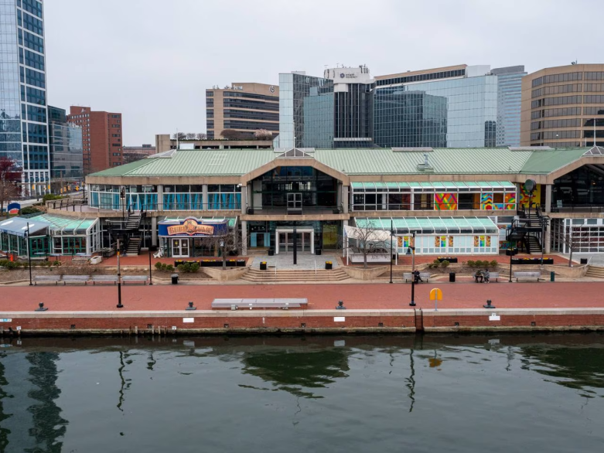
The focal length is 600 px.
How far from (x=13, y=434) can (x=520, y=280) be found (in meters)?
35.1

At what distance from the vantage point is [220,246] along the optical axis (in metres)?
47.8

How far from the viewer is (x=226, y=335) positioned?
117 ft

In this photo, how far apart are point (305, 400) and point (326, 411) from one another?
157 centimetres

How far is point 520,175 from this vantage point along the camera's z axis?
55.3 m

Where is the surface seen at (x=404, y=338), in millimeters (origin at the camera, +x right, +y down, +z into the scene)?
(5967, 6583, 35007)

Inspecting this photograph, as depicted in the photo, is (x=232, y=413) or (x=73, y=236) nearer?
(x=232, y=413)

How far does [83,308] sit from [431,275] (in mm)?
25279

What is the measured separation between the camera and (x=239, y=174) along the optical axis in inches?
2201

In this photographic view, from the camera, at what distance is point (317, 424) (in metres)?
24.5

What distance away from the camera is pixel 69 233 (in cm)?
5138

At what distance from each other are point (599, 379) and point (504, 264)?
19.4 metres

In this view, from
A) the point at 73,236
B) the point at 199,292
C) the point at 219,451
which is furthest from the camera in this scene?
the point at 73,236

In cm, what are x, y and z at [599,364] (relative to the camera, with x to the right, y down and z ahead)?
(1539, 714, 3120)

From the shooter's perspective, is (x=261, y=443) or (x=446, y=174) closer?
(x=261, y=443)

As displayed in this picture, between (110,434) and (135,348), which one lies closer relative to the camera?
(110,434)

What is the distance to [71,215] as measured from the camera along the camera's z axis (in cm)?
5522

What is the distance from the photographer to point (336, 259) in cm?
5006

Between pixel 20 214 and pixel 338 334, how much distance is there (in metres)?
47.3

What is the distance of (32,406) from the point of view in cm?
2596

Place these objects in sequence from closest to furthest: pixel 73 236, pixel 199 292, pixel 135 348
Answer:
pixel 135 348, pixel 199 292, pixel 73 236

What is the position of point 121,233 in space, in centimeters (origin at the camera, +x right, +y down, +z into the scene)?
(-1613, 65, 5270)

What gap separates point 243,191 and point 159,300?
56.7 feet
